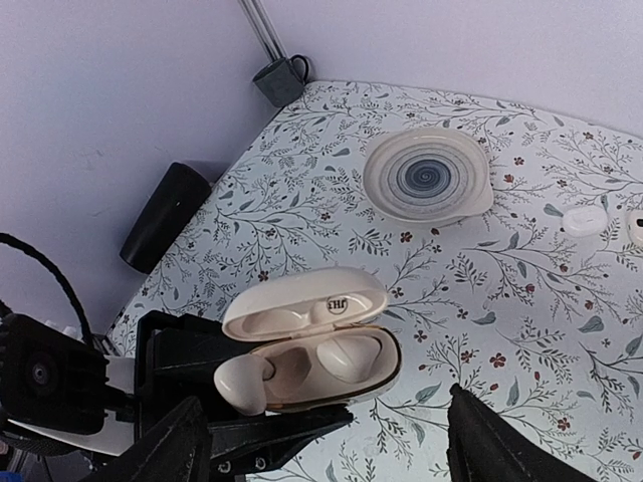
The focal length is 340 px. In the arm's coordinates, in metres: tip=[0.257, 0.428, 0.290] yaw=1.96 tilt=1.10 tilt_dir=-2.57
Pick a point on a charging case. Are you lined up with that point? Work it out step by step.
Charging case: at (295, 311)
Where the gripper would land, going straight down: (345, 419)
Gap right in the image ≈ -0.005 m
Gap up in the image ≈ 0.031 m
Image right, in the arm's axes = (cos(yaw), sin(yaw)) = (cos(1.96), sin(1.96)) = (-0.379, 0.925)
Image up, in the arm's axes = (-sin(yaw), cos(yaw)) = (-0.925, -0.379)
Move = gap right × image right + gap up × image up = -0.005 × (-0.379, 0.925) + 0.031 × (-0.925, -0.379) = (-0.027, -0.016) m
New position = tip + move = (0.257, 0.428) + (-0.027, -0.016) = (0.230, 0.412) m
Distance to move = √((-0.027)² + (-0.016)²) = 0.031 m
Lined up (within 0.02 m)? 0.031 ≥ 0.02, so no
